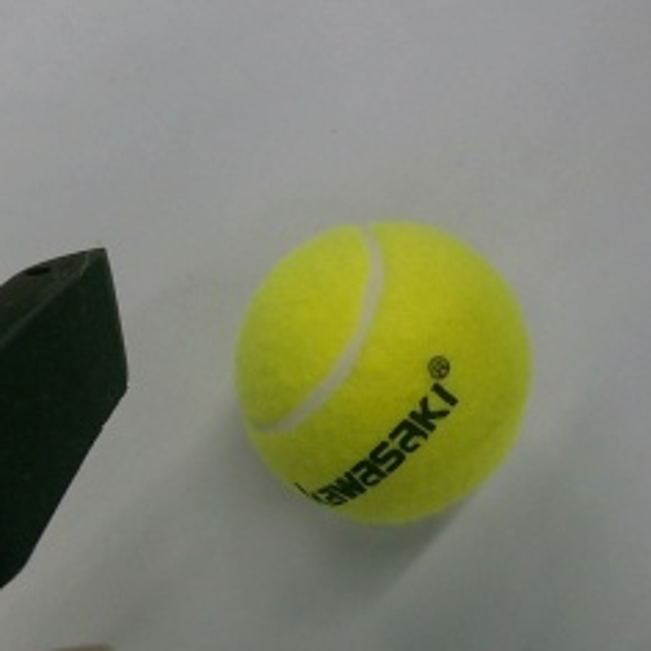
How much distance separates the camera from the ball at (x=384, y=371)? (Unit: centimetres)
Somewhere near 10.2 centimetres.

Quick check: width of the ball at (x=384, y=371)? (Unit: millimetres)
58 millimetres, roughly.

